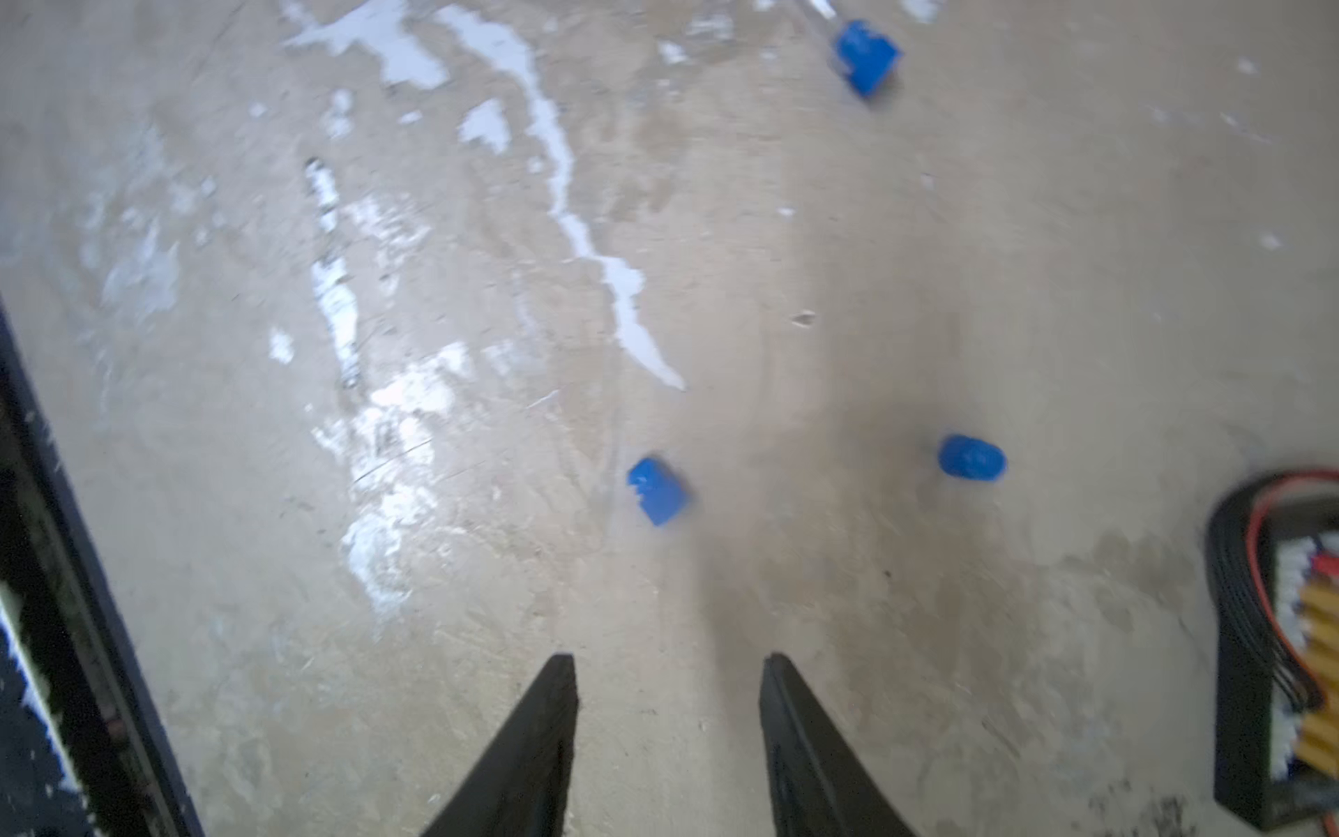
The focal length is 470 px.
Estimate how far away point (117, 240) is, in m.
0.146
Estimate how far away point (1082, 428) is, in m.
0.203
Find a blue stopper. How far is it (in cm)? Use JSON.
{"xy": [662, 495], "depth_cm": 16.7}
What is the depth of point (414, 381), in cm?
16.1
